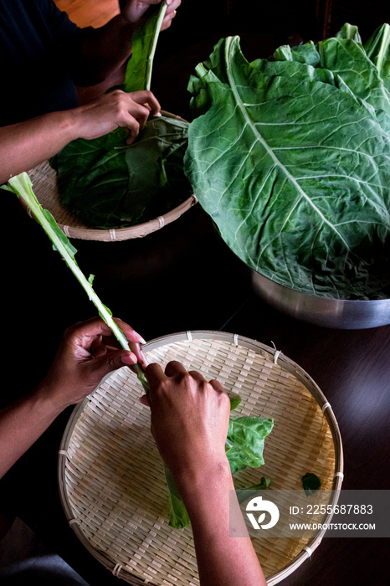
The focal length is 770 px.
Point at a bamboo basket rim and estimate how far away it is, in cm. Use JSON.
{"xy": [280, 362], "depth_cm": 96.4}
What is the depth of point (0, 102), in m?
1.40
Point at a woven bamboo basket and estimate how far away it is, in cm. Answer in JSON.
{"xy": [135, 469], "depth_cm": 96.3}
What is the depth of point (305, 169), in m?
1.02
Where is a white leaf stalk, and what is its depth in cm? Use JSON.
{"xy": [69, 256], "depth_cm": 90.9}
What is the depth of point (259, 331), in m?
1.03
